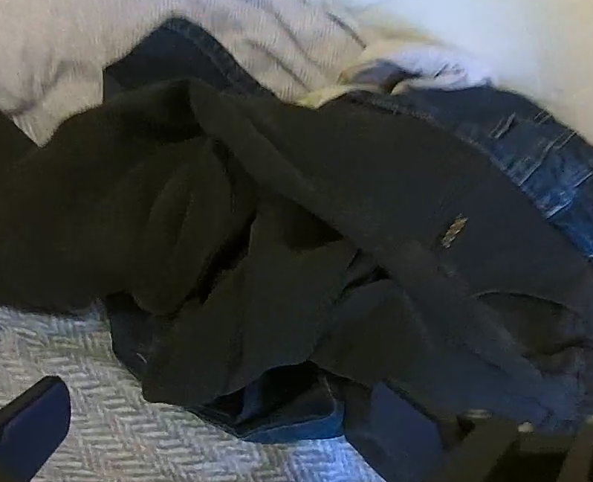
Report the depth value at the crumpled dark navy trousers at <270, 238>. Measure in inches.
12.1

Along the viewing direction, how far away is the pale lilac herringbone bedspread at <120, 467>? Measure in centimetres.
33.5

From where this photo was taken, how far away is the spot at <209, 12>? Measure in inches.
18.6

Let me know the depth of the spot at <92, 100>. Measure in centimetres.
42.6

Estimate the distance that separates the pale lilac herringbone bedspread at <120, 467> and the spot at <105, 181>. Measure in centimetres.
19.2

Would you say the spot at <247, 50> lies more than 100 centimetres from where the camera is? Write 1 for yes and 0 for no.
0

